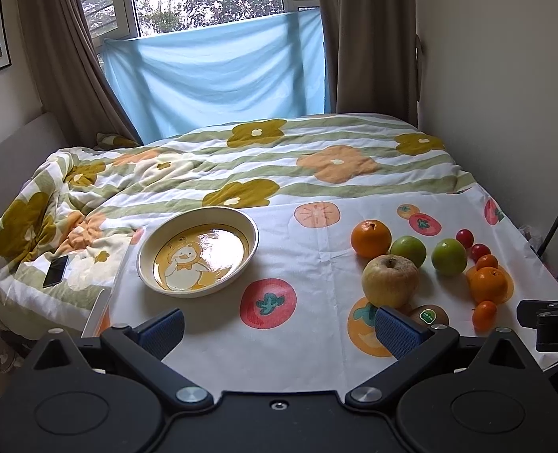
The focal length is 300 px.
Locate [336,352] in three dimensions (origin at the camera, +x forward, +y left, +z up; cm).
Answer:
(31.3, -6.6, -14.4)

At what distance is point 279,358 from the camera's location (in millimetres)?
314

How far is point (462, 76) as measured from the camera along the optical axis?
96.7 centimetres

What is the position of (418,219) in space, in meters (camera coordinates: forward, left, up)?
(0.480, -0.245, 0.014)

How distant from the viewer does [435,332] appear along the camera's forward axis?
0.089 metres

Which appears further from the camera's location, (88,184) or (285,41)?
(285,41)

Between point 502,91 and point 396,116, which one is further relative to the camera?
point 396,116

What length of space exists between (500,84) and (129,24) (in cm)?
182.9

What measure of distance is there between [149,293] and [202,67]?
147.1 centimetres

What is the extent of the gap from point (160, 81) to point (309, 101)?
0.884 m

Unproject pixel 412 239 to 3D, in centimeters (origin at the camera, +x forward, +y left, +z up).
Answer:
(37.7, -18.2, -1.6)

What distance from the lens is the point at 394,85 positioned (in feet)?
4.659

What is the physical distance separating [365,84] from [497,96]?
2.508ft

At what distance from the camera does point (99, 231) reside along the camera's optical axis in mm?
886

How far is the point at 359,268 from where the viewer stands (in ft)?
1.341

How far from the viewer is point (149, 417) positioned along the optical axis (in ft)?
0.158

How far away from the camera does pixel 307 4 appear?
4.232 ft

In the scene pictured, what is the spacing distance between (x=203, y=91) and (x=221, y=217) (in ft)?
4.378

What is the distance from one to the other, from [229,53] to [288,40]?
33.7cm

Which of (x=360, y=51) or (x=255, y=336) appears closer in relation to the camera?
(x=255, y=336)

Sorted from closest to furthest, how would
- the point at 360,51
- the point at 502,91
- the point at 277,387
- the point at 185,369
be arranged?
the point at 277,387, the point at 185,369, the point at 502,91, the point at 360,51

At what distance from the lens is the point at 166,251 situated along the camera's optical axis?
47.1cm

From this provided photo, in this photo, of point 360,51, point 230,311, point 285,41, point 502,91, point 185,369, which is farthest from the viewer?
point 285,41
